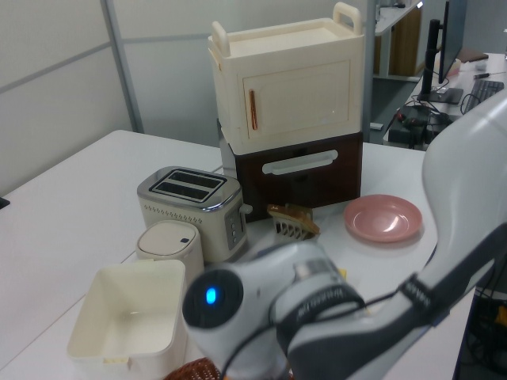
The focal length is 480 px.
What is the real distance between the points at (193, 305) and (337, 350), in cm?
14.6
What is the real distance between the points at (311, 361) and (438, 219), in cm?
18.8
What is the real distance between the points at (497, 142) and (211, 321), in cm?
32.7
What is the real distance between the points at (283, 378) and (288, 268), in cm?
20.1
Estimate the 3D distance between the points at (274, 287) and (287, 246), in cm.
5.8
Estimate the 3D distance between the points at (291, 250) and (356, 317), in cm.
10.0
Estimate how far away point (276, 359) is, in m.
0.561
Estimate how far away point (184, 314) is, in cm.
49.0
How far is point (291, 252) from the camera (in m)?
0.526
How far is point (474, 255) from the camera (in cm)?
45.3
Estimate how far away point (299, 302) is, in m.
0.489
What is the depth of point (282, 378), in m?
0.622
